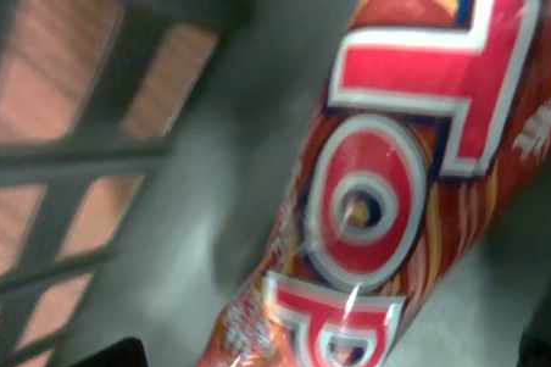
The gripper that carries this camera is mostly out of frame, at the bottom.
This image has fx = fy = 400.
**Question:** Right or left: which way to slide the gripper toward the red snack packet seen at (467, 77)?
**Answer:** Right.

